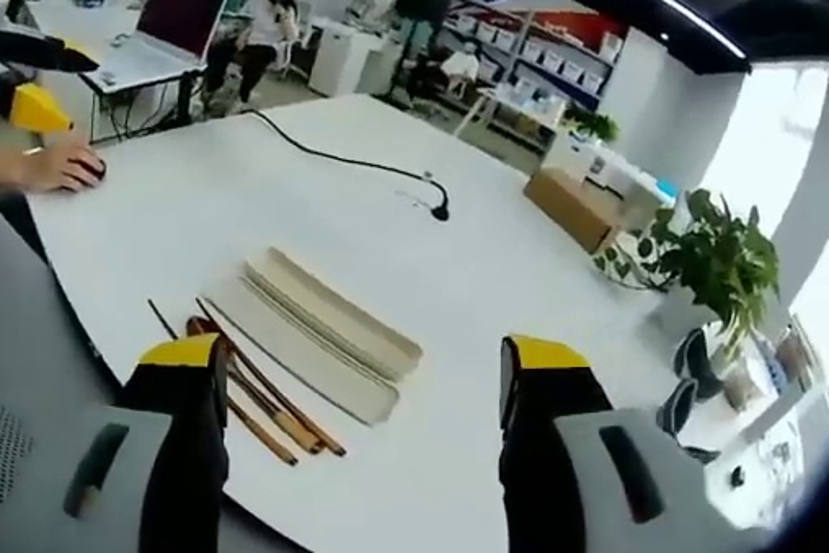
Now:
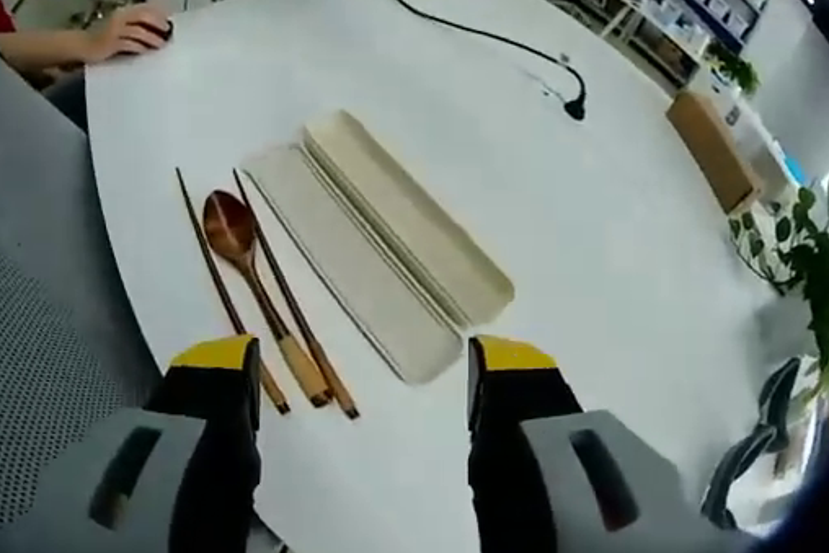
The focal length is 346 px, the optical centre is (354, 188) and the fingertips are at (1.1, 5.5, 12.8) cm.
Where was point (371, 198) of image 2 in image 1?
[304, 305]
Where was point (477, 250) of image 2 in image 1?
[388, 329]
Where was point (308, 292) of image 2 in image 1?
[280, 379]
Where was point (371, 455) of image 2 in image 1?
[356, 479]
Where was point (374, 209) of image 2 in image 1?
[308, 313]
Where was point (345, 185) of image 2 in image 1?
[285, 301]
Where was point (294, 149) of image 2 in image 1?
[240, 279]
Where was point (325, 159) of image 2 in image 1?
[266, 284]
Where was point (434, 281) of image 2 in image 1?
[364, 353]
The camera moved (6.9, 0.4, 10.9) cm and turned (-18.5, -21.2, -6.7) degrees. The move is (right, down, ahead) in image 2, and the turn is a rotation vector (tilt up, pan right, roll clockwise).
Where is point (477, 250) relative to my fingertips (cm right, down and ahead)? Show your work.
Match in image 1: (388, 329)
Lens distortion: too large to triangulate
Estimated depth ≈ 26.5 cm
Right of the camera ≈ 9.9 cm
Down from the camera ≈ 5.0 cm
Offset = (right, down, depth) − fingertips = (9.9, 5.0, 26.5) − (1.1, 5.5, 12.8) = (8.8, -0.5, 13.7) cm
Between the fingers? no
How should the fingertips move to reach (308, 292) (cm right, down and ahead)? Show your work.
Match in image 1: (280, 379)
Lens distortion: too large to triangulate
Estimated depth ≈ 25.1 cm
Right of the camera ≈ -3.5 cm
Down from the camera ≈ 7.9 cm
Offset = (right, down, depth) − fingertips = (-3.5, 7.9, 25.1) − (1.1, 5.5, 12.8) = (-4.6, 2.4, 12.3) cm
Between the fingers? no
